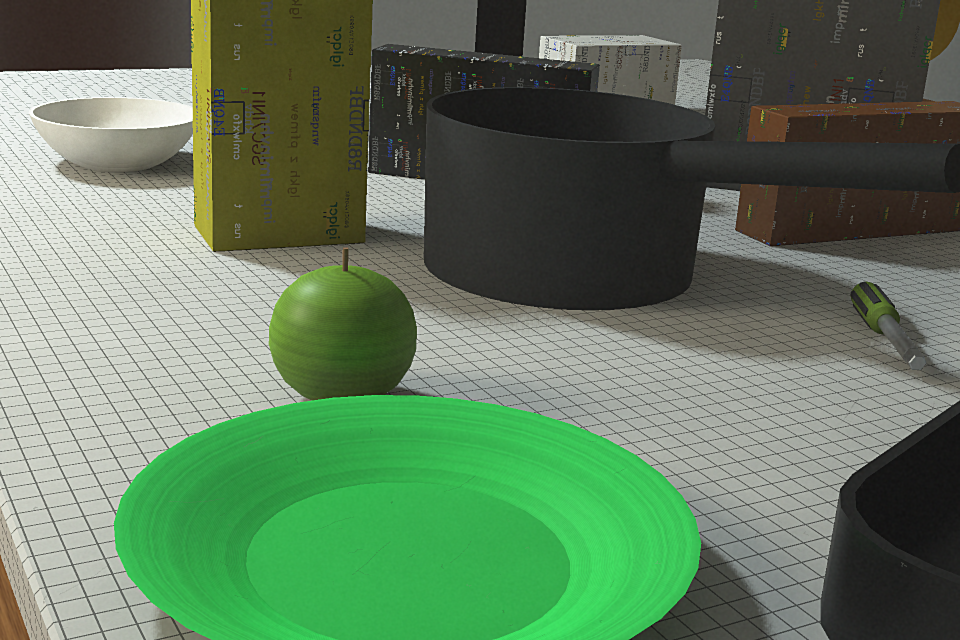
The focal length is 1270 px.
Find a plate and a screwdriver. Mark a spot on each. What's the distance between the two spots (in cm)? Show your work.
Plate: at (405, 526), depth ≈ 45.6 cm
Screwdriver: at (885, 321), depth ≈ 68.1 cm
Difference in the image plane ≈ 25.5 cm
Depth difference = 68.1 - 45.6 = 22.5 cm
Straight-line distance = √(difference in the image plane² + depth difference²) = √(25.5² + 22.5²) = 34.0 cm
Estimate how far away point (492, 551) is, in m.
0.44
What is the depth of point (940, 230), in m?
0.91
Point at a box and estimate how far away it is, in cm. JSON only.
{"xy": [847, 207], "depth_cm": 87.0}
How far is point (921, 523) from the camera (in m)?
0.48
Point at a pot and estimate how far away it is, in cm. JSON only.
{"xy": [609, 194], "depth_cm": 68.3}
